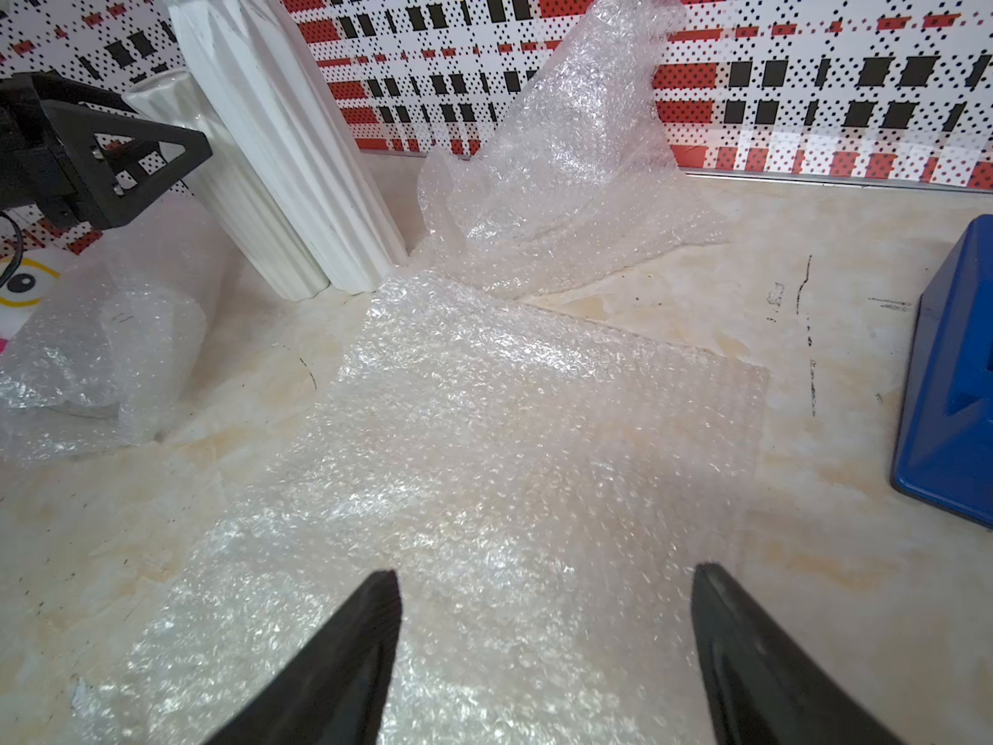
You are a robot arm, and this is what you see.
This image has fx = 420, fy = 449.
If the camera wanted to lean toward the tall white ribbed vase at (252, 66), which way would it lean, right or left?
Answer: left
Which side should I shove the tall white ribbed vase from, left or right, so it slides out of the frame across the more distant side edge?
Answer: left
